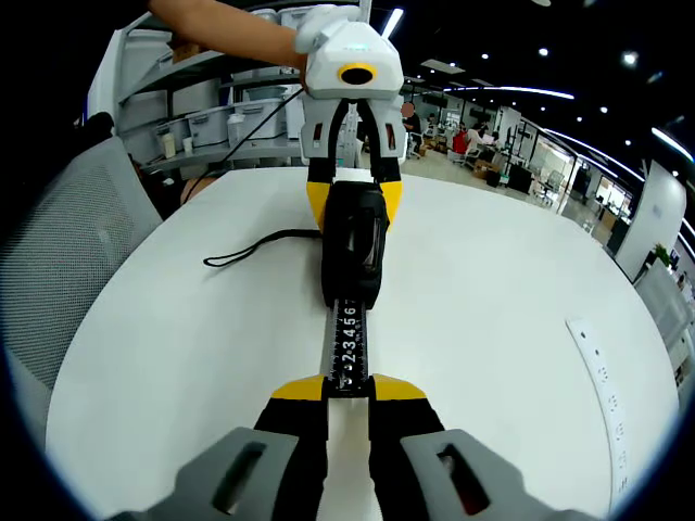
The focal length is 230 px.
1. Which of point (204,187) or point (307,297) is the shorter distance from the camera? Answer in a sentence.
Point (307,297) is closer to the camera.
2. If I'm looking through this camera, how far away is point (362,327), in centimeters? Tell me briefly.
About 15cm from the camera.
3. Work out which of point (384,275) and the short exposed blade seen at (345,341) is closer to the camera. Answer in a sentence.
The short exposed blade seen at (345,341) is closer.
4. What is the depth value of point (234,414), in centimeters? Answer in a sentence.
I'd say 11cm.
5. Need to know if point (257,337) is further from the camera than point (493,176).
No.
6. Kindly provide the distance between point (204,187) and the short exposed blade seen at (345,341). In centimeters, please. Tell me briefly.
Around 108cm.
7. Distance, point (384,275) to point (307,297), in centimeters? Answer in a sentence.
It comes to 8cm.
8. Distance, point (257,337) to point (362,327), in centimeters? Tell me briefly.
Around 8cm.
